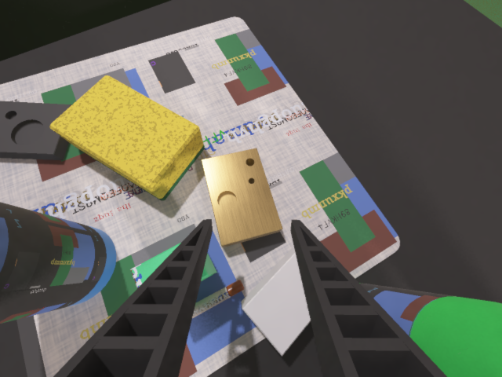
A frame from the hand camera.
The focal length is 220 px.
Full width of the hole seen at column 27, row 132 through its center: 28 millimetres
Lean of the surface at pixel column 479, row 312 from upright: 22°
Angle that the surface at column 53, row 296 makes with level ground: 90°
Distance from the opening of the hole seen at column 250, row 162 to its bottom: 10 millimetres
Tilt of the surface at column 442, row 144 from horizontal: 0°
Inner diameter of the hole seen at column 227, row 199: 16 millimetres
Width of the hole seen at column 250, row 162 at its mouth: 8 millimetres
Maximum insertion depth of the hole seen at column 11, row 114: 5 millimetres
